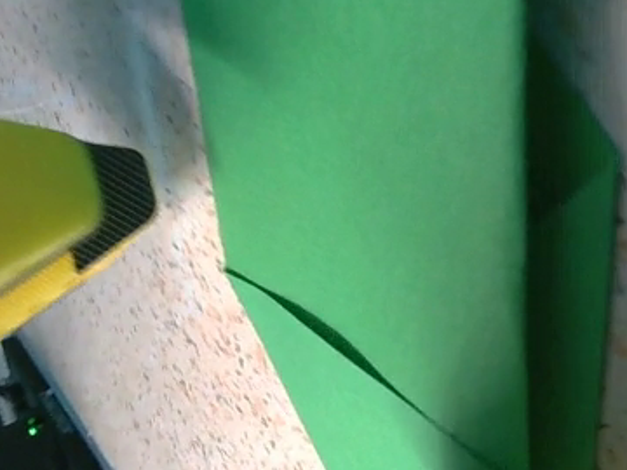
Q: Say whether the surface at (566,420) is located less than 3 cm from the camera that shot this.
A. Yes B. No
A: B.
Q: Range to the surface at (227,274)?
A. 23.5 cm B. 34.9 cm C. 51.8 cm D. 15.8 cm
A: D.
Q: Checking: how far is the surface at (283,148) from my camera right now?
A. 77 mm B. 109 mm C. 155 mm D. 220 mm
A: B.
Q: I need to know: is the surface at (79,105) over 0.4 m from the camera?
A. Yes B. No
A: B.
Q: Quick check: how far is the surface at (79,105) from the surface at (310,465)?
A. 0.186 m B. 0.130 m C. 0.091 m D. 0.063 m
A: B.
